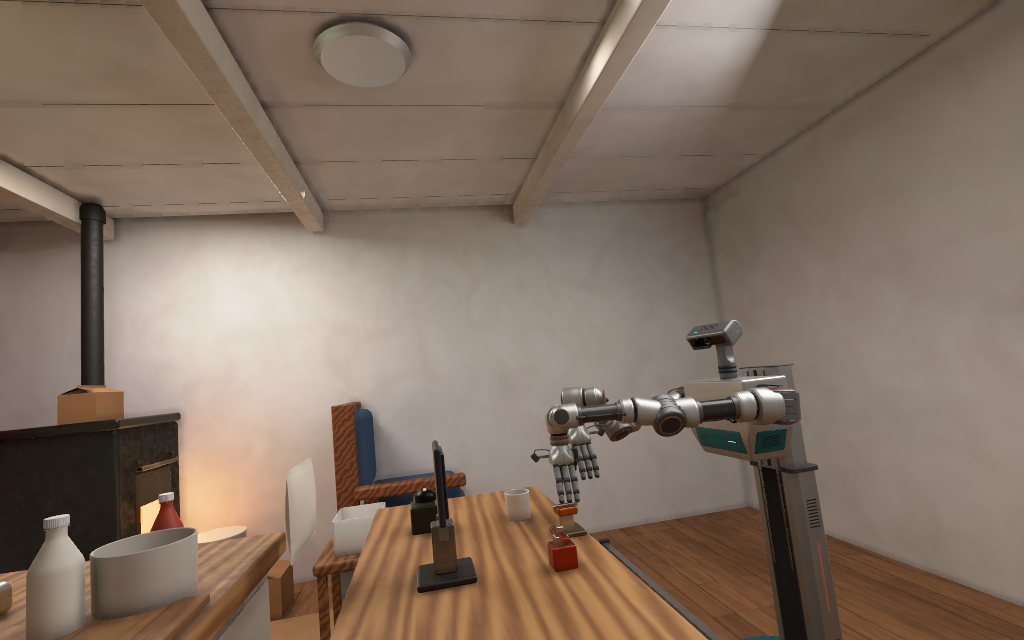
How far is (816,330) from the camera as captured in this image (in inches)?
137.15

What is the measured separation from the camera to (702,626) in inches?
95.58

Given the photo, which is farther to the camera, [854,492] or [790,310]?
[790,310]

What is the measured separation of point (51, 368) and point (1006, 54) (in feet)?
19.532

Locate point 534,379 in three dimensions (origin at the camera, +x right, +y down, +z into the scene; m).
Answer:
(0.190, 0.504, 4.171)

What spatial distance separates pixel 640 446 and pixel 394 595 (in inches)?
136.05

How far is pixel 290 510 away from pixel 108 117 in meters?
2.472

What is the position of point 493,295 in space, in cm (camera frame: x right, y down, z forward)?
(-15.8, -20.9, 420.2)

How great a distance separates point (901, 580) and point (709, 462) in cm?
166.4

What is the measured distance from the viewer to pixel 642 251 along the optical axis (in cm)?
450.6

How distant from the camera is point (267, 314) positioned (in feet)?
12.656

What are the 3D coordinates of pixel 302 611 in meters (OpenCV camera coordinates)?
(-1.342, 1.868, 3.157)

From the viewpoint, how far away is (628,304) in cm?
441.3

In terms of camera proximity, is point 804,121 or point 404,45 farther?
point 804,121

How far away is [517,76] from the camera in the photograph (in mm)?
2494

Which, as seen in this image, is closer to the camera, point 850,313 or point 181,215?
point 850,313

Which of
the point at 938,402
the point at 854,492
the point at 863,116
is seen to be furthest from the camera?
the point at 854,492

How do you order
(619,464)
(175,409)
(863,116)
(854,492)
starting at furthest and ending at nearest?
(619,464), (175,409), (854,492), (863,116)

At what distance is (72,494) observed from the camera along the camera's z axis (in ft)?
9.305

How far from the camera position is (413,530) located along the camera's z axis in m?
1.561

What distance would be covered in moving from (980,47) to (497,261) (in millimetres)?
3136

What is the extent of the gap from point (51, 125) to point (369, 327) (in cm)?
216.8

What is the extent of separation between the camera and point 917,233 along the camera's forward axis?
107.79 inches
